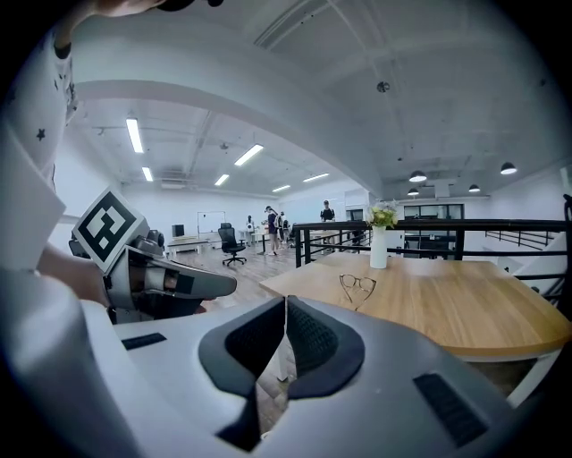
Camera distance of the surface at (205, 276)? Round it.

5 inches

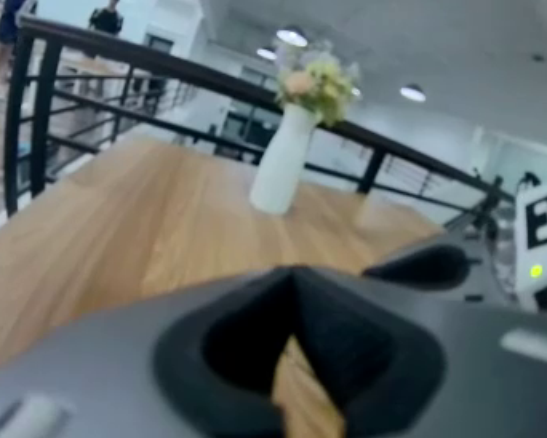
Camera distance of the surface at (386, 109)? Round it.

245 inches

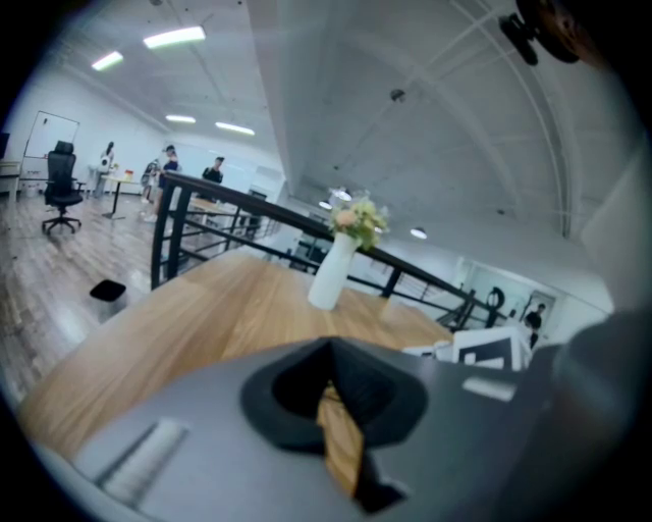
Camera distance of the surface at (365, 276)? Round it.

299 inches

